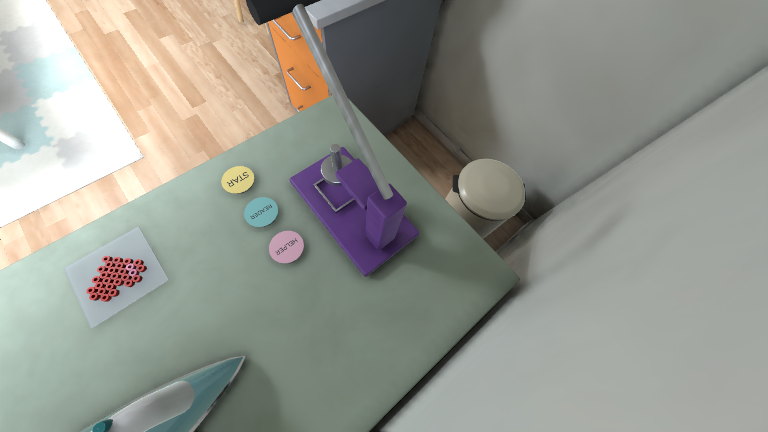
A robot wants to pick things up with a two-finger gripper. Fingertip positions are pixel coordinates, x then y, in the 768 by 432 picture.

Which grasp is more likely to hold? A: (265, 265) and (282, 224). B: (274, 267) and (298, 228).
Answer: B

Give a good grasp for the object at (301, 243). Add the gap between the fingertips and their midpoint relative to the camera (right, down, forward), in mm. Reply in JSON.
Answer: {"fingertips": [[267, 262], [306, 233]], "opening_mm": 83, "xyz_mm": [-173, 56, 516]}

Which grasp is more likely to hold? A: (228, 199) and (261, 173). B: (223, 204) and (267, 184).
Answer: A

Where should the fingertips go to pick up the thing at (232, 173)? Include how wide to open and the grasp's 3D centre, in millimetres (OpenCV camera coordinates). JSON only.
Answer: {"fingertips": [[219, 192], [257, 169]], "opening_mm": 82, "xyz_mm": [-281, -68, 558]}

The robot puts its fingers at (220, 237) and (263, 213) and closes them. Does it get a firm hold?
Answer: No

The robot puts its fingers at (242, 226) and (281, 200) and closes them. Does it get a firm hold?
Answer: Yes

